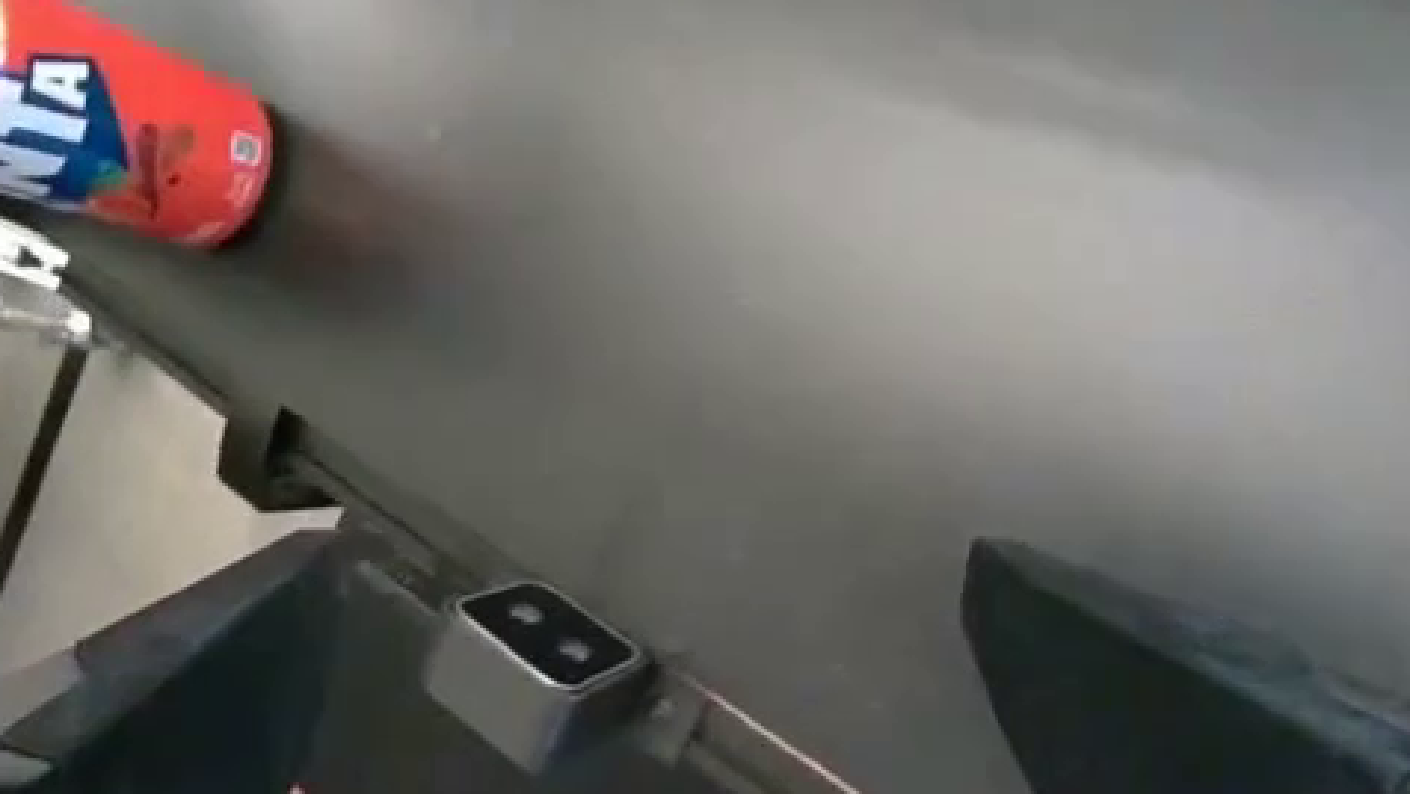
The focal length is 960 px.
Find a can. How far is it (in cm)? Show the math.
Location: (4, 84)
Endpoints: (18, 193), (100, 18)
Span in the image = √((100 − 18)² + (193 − 18)²) = 193 px
True span ≈ 6.2 cm
Distance from the camera = focal length × true span / span in the image = 960 × 6.2 / 193 = 30.8 cm
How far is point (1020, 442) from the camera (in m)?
0.234
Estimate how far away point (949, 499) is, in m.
0.241
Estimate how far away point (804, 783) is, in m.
0.254
